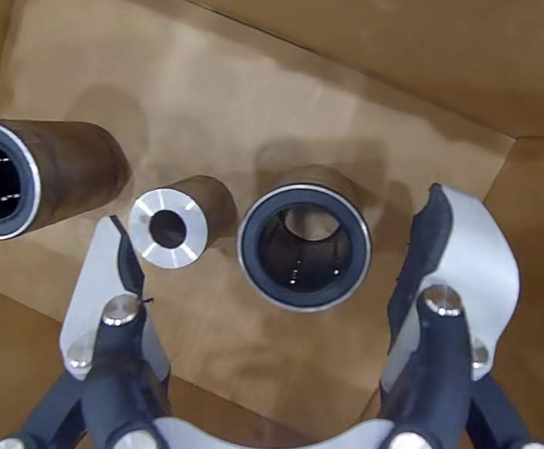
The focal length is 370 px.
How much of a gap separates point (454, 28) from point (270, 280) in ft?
0.336

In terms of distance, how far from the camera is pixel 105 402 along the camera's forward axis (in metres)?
0.066

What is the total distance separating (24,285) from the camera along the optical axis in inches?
9.72

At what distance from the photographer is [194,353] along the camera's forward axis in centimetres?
23.9

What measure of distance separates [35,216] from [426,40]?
162 mm

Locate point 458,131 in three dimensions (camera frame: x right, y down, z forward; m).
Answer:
(0.094, -0.047, 0.179)

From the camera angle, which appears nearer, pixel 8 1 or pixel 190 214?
pixel 190 214

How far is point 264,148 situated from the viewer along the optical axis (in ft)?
0.652

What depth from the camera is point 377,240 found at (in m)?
0.202

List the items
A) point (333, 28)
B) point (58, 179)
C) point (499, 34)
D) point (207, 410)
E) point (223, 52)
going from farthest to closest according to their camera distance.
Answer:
point (207, 410) → point (223, 52) → point (58, 179) → point (333, 28) → point (499, 34)

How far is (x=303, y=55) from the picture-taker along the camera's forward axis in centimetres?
18.3

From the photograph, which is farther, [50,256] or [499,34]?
[50,256]

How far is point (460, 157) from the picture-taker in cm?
18.3

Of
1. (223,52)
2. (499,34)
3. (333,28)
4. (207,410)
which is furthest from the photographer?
(207,410)

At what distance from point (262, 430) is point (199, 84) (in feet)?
0.687

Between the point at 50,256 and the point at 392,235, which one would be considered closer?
the point at 392,235

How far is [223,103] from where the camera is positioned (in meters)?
0.197

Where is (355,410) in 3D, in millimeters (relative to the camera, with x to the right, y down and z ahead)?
(51, 118, 231)

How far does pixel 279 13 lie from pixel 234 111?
6.5 centimetres

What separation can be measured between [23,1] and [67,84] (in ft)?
0.173

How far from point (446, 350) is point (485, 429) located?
0.070 ft

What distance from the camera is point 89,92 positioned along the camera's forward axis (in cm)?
20.8

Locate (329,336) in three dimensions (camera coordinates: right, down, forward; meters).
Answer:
(0.033, 0.067, 0.221)
